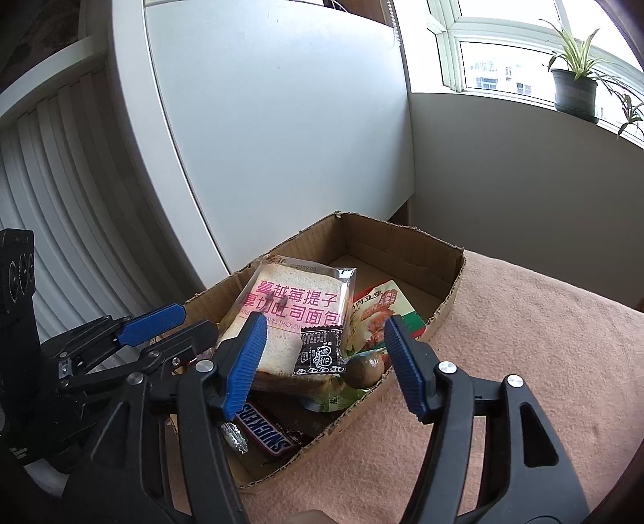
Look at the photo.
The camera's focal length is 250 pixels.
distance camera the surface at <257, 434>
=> 13.4 cm.
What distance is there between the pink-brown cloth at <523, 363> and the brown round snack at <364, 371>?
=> 16.2 cm.
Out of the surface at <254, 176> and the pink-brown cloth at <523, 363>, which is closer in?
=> The pink-brown cloth at <523, 363>.
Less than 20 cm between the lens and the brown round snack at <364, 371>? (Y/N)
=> Y.
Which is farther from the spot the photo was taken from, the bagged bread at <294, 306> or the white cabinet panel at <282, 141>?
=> The white cabinet panel.
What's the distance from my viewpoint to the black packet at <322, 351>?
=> 13.4 cm.
